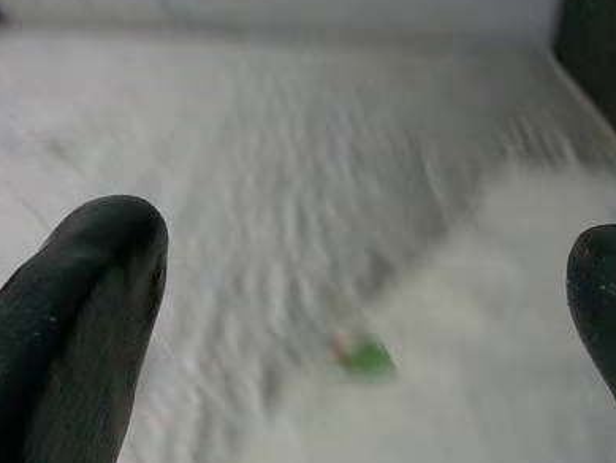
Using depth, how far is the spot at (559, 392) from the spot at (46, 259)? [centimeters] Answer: 37.3 centimeters
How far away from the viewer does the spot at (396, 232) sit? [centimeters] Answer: 81.8 centimeters
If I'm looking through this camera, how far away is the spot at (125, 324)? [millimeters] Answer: 88 millimeters
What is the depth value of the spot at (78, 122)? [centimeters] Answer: 105.5 centimeters
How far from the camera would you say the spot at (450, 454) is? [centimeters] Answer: 37.3 centimeters
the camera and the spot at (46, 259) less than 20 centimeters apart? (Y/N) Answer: Y
